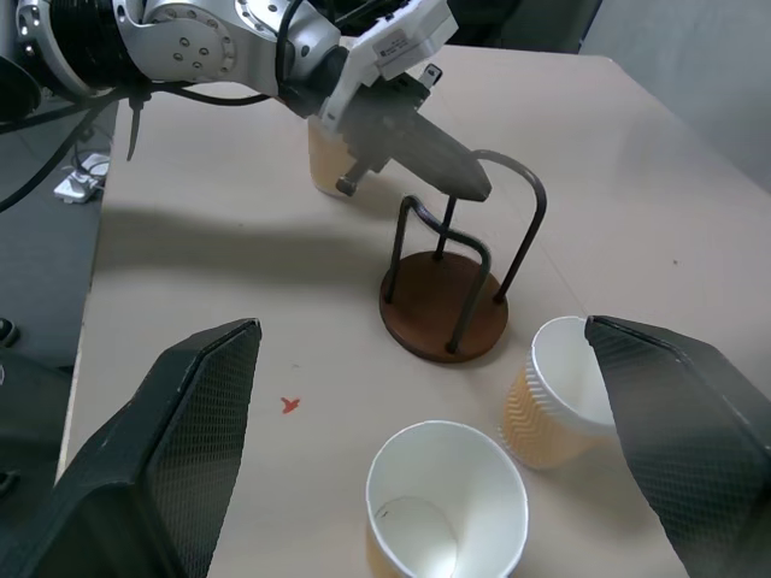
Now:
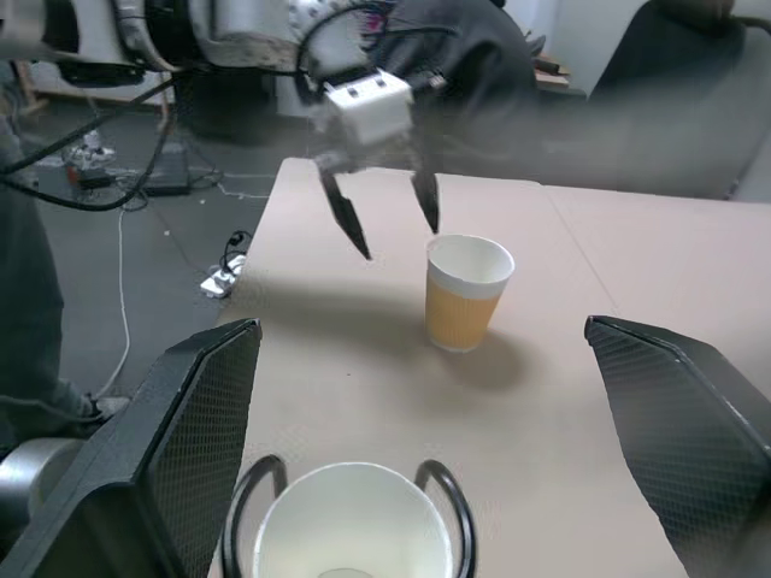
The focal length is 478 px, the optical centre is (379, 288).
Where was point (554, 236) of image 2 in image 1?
hidden
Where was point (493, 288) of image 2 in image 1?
hidden
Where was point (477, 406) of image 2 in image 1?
[365, 237]
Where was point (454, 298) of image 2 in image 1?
[334, 142]
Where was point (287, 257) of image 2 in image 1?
[160, 126]
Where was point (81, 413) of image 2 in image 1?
out of view
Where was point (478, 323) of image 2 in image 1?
hidden
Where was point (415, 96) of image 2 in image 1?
out of view
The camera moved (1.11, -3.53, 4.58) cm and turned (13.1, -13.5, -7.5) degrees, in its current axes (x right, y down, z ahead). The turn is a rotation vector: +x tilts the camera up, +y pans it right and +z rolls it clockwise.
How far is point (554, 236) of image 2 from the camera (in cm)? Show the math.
Match in image 1: hidden, so can't triangulate
Depth by eye ≈ 60.5 cm
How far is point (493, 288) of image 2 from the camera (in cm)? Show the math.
Match in image 1: hidden, so can't triangulate
Depth by eye ≈ 37.2 cm
